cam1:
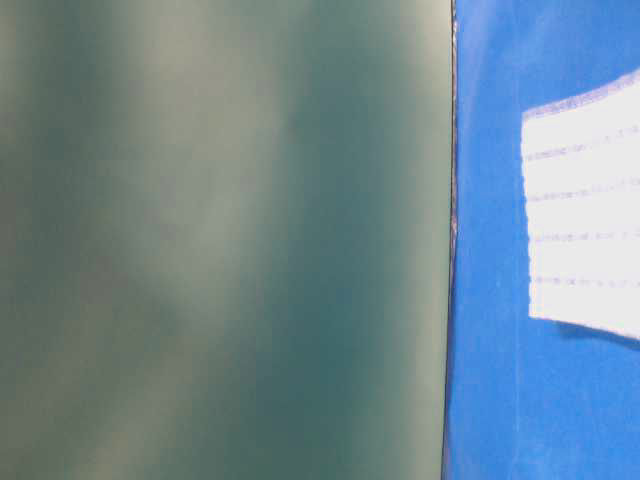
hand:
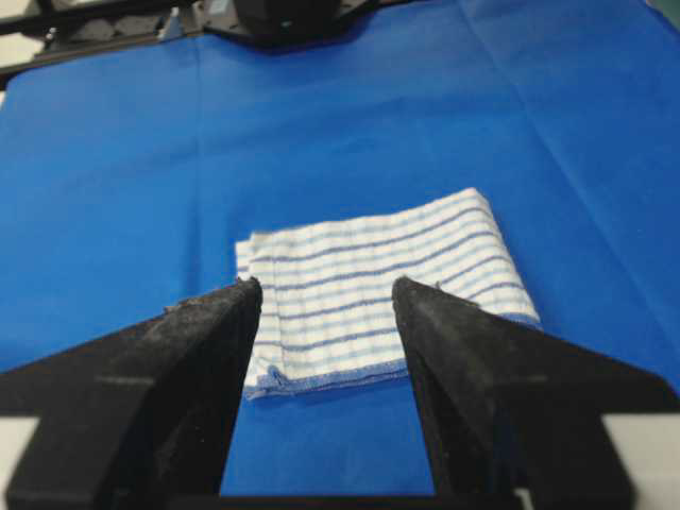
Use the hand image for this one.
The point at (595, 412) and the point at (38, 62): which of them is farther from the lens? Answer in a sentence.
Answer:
That's the point at (38, 62).
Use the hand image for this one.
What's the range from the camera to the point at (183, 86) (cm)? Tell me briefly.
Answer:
Roughly 69.1 centimeters from the viewpoint.
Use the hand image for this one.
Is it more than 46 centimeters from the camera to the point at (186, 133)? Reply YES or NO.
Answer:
YES
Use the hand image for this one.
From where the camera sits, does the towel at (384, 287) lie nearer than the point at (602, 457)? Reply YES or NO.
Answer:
NO
